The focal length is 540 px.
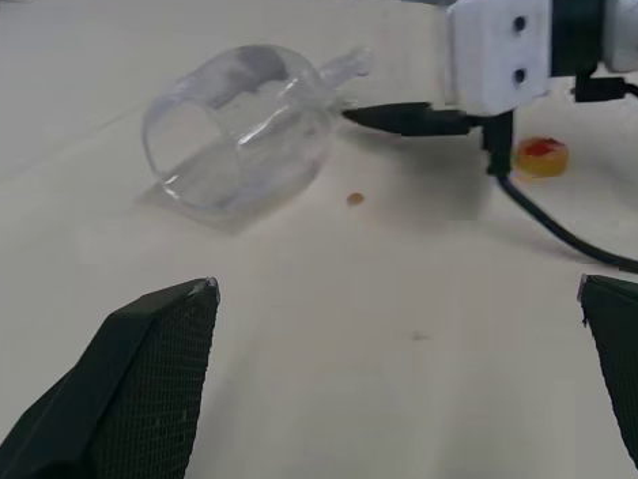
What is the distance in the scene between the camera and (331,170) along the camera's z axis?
0.995ft

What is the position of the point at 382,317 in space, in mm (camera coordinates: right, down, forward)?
(26, 31, 214)

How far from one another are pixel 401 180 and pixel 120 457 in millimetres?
250

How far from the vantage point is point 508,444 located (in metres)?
0.169

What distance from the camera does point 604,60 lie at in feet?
0.772

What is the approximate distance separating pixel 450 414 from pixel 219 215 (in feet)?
0.483

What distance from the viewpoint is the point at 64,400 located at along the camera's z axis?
0.210ft

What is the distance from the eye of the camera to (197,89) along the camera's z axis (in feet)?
0.795

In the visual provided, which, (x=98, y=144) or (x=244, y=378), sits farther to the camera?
(x=98, y=144)

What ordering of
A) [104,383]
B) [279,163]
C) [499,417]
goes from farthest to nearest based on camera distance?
1. [279,163]
2. [499,417]
3. [104,383]

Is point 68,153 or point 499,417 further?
point 68,153

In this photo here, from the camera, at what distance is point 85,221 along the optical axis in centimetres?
26.4

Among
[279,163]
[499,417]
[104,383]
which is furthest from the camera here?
[279,163]

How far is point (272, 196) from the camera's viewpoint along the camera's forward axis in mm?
282

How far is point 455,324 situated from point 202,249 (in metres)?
0.116

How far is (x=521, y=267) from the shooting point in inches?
9.35

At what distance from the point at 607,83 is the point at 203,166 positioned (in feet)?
0.700

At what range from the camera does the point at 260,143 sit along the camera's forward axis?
24.0 centimetres

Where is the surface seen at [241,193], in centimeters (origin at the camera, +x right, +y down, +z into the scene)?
(-3.4, -2.0, 24.1)

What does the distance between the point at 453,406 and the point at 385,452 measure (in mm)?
30

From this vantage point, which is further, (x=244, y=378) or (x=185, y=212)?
(x=185, y=212)

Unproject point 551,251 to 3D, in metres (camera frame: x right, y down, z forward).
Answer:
(0.110, 0.005, 0.246)

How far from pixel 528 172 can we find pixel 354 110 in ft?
0.362
